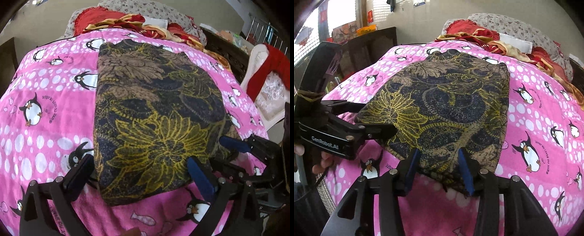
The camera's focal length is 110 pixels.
Estimate the distance from the camera to the dark cabinet at (366, 47).
a: 170.0 cm
b: 102.1 cm
c: 61.3 cm
d: 36.9 cm
Answer: b
Give the depth of the surface at (528, 132) relative to the camera.
a: 3.2 cm
b: 6.5 cm
c: 13.1 cm
d: 1.6 cm
Answer: c
Quick one: depth of the surface at (449, 117)?
a: 7.0 cm
b: 12.2 cm
Answer: b
Need the farther of the surface at (380, 159) and the surface at (406, 29) from the camera.
a: the surface at (380, 159)
b: the surface at (406, 29)
Answer: b
checking depth order, the surface at (473, 204) or the surface at (387, 159) nearer the camera?
a: the surface at (473, 204)
b: the surface at (387, 159)
Answer: a
Estimate how far from the lens the surface at (375, 157) is.
a: 12.2 cm
b: 20.1 cm
Answer: a
What's the spatial distance between the dark cabinet at (366, 47) and the surface at (380, 159)?
a: 110.7 cm
b: 381.8 cm
c: 252.7 cm
d: 167.2 cm
Answer: d
